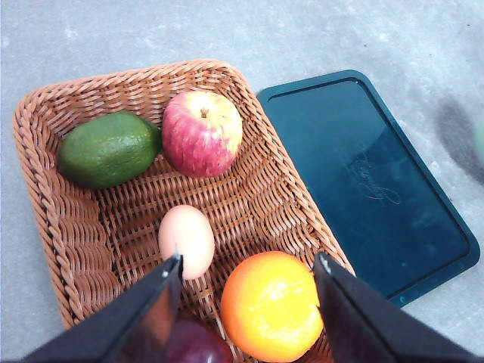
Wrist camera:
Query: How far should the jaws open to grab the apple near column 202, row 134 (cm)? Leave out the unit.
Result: 6.8
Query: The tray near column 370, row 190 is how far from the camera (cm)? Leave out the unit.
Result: 38.3
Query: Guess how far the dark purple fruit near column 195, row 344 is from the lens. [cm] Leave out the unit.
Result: 21.8
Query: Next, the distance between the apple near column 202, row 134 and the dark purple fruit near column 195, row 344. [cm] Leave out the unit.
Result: 15.2
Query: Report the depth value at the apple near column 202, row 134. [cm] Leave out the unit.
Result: 27.5
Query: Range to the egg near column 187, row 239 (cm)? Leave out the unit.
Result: 26.4
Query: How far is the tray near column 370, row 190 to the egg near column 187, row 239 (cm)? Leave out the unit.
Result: 22.0
